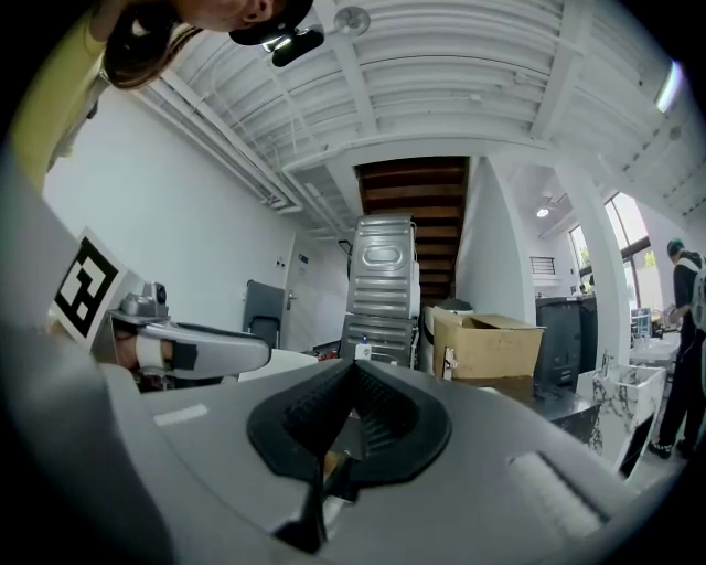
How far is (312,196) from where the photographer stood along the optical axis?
6.633 ft

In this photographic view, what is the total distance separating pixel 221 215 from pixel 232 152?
68.5 centimetres

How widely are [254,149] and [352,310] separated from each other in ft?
7.115

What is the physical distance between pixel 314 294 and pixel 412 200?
2.482 m

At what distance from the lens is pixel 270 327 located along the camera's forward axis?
6.600ft

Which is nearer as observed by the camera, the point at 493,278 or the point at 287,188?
the point at 493,278

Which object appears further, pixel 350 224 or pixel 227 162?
pixel 350 224

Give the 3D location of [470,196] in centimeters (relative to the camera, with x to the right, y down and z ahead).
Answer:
(136.6, -98.6, 164.7)

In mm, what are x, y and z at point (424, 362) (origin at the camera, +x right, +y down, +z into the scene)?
(704, 859, 1554)

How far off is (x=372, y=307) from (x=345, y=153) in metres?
1.453

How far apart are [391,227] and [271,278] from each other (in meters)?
1.854

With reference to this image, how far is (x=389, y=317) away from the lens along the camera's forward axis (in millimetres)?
1138

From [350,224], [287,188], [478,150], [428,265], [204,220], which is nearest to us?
[478,150]

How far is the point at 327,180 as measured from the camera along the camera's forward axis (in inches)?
82.47

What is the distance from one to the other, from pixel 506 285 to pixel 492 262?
334 mm

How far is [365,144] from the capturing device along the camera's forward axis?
127.5 centimetres

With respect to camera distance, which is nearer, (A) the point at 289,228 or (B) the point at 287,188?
(B) the point at 287,188

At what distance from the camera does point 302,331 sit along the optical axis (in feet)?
9.751

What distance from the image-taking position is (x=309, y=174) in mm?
1979

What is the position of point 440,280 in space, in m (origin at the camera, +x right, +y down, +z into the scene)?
(1.327, 0.021, 2.453)

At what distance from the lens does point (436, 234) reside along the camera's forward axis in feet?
6.549

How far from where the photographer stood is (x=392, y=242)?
1251 mm

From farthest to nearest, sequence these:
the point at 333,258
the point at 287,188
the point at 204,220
the point at 333,258, the point at 287,188, the point at 204,220
